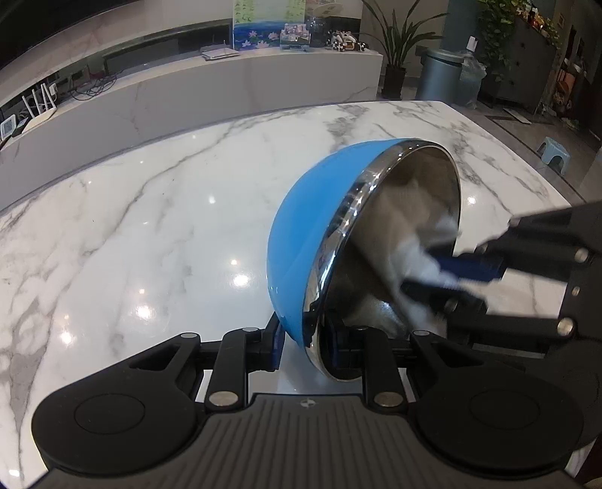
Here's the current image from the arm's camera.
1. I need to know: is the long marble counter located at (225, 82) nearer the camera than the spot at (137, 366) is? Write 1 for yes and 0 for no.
0
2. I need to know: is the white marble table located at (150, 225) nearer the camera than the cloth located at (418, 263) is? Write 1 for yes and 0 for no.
0
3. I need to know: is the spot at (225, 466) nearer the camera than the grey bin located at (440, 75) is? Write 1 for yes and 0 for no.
1
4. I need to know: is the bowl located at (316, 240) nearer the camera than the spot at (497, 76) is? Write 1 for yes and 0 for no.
1
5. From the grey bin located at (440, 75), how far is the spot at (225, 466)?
Roughly 73.0 in in a straight line.
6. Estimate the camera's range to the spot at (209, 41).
I'd say 43.2 in.
